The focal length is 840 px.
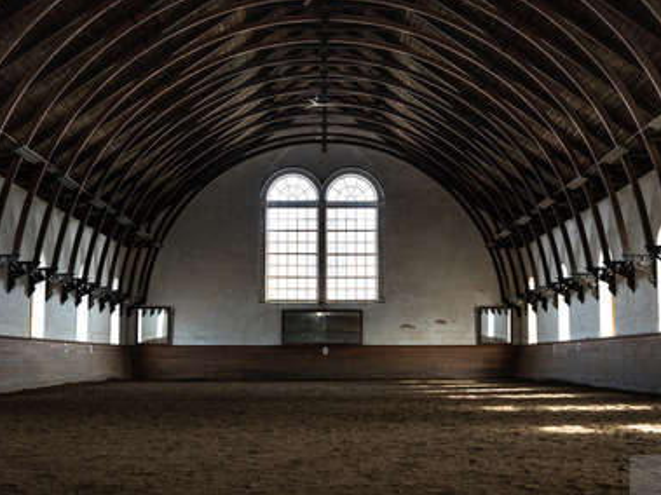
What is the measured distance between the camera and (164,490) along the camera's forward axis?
5204 millimetres

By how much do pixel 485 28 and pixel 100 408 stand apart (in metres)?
12.6

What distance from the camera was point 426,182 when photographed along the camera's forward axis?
35934mm

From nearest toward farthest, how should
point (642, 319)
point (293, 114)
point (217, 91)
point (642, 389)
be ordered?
1. point (642, 389)
2. point (642, 319)
3. point (217, 91)
4. point (293, 114)

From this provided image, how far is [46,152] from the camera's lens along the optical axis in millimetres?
19763

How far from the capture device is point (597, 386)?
67.5 feet

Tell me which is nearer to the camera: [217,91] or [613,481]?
[613,481]

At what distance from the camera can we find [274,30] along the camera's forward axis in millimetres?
23598

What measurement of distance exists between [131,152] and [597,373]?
49.7 feet

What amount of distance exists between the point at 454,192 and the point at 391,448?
2852cm

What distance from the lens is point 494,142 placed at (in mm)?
25608

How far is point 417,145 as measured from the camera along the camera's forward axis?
32144 millimetres

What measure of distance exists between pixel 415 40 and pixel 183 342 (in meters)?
17.5

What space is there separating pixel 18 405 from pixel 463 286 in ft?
78.6

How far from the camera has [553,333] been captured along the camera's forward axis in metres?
29.1

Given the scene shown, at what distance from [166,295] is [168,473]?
30092mm

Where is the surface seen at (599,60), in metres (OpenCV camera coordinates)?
(5.34, -3.72, 16.52)

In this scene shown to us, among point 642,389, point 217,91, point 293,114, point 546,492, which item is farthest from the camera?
point 293,114

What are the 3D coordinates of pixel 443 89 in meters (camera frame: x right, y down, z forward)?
(3.24, -4.50, 23.83)

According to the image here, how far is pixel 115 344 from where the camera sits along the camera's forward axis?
3103 cm

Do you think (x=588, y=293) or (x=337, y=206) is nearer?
(x=588, y=293)

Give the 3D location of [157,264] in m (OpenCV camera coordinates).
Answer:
(-7.25, 0.70, 35.56)
